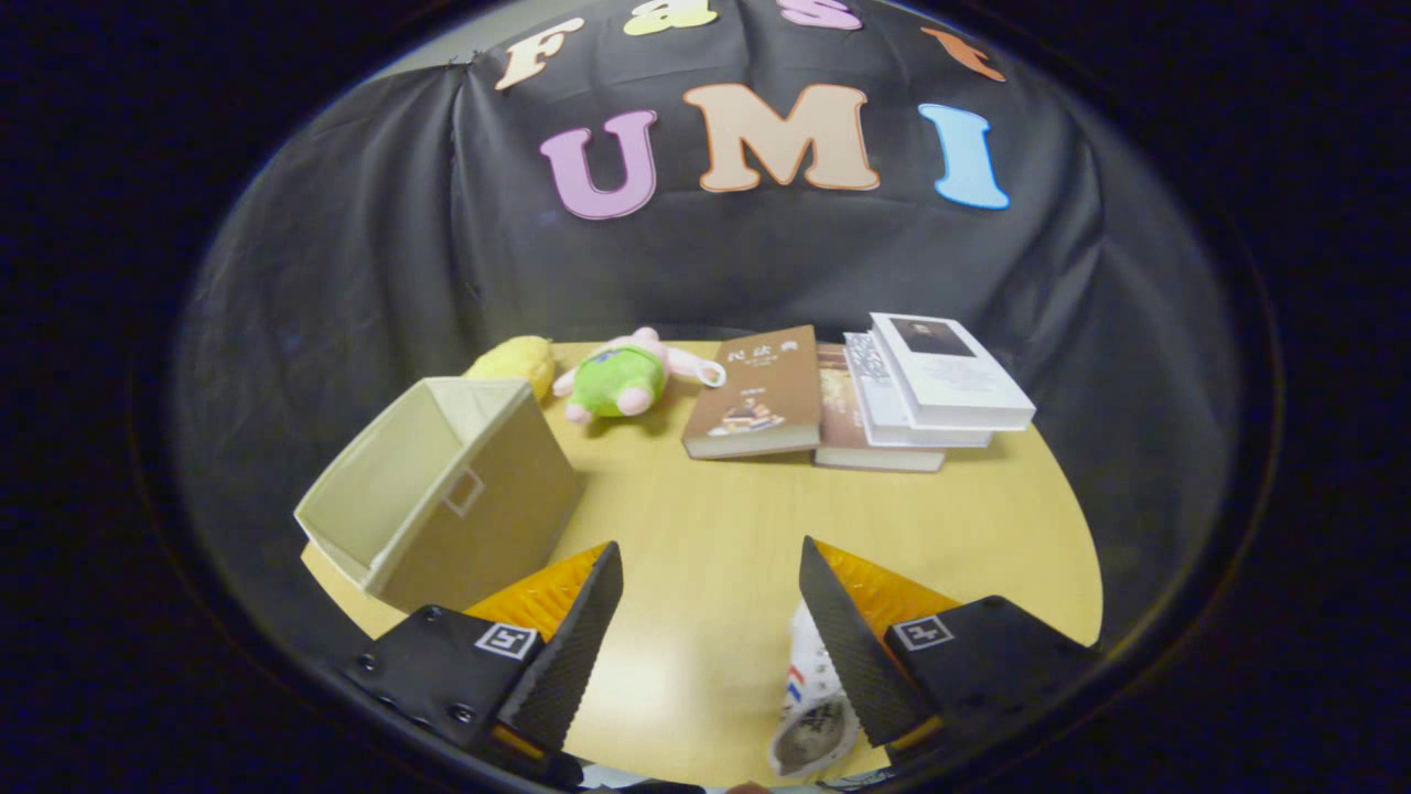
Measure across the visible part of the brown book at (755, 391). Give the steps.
Real size ≈ 16.8 cm
Edges: (697, 397), (818, 386)
Apparent size = √((818 - 697)² + (397 - 386)²) = 121 px
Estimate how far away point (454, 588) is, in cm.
20.8
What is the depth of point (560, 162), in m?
0.610
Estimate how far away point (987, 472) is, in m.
0.372
